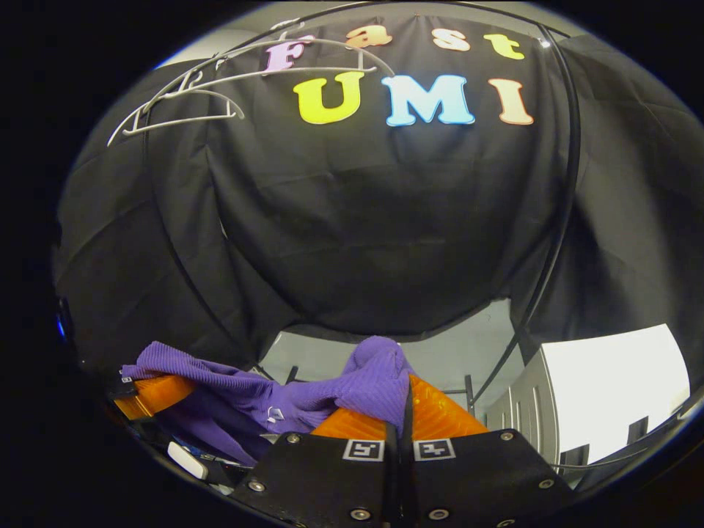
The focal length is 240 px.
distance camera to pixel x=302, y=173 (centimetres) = 101.5
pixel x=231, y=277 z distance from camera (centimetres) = 115.9
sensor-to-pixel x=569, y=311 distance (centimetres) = 69.6
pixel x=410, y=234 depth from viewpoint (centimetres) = 106.1
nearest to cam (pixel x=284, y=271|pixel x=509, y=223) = pixel x=509, y=223
